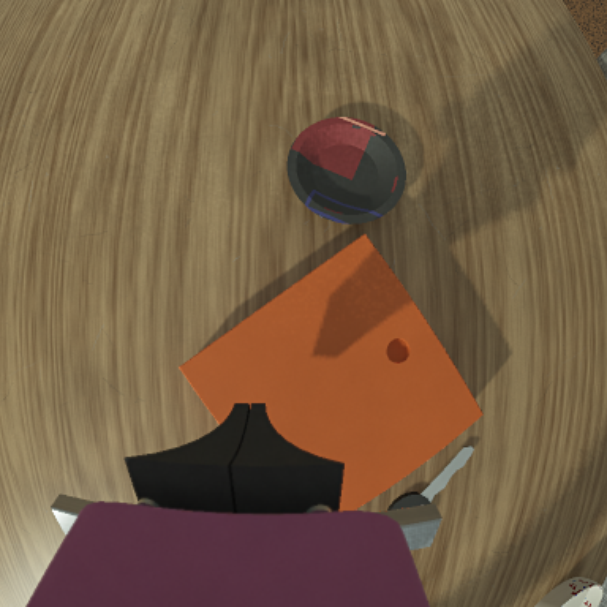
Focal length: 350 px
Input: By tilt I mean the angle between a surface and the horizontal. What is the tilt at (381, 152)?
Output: about 40°
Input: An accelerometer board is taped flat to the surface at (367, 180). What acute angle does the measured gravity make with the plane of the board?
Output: about 89°
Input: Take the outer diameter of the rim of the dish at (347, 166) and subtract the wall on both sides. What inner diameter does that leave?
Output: about 5 cm
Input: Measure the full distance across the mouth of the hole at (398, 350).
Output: about 1 cm
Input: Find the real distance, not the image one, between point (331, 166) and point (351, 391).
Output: about 10 cm
